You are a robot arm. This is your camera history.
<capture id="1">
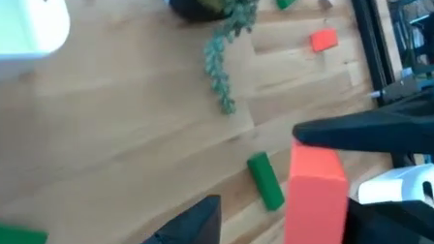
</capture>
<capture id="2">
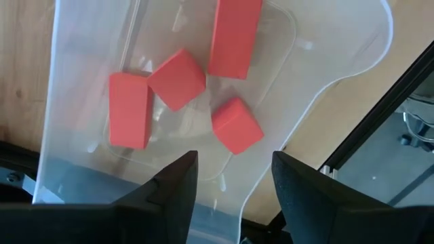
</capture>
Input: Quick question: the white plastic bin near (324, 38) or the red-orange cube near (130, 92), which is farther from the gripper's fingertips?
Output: white plastic bin
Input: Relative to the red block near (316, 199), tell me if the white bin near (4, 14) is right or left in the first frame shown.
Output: left
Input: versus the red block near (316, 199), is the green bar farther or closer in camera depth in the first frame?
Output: farther
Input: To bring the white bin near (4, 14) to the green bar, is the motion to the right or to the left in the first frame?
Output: right
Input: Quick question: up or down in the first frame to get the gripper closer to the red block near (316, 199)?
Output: up
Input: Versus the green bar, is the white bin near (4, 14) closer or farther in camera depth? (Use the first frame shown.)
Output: closer
